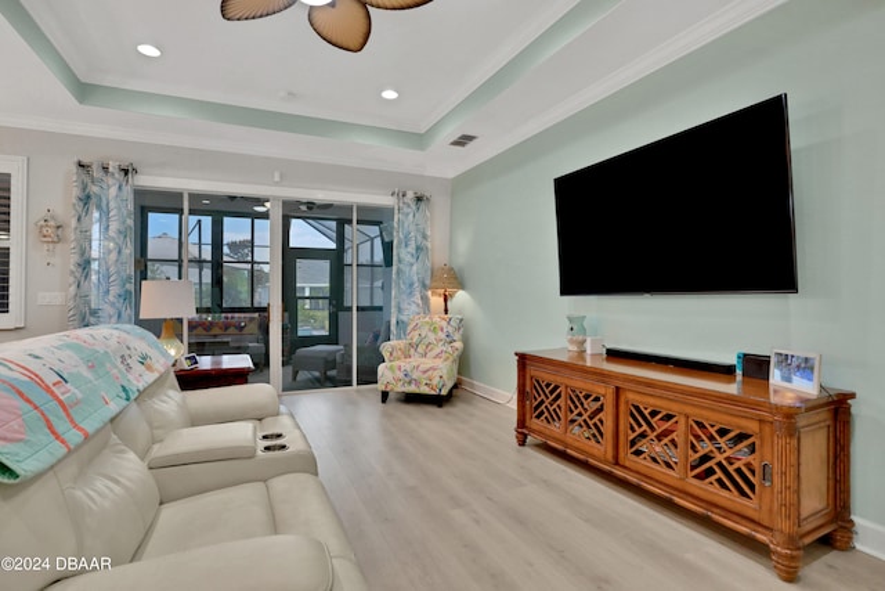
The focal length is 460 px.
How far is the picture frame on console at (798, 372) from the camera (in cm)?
202.9
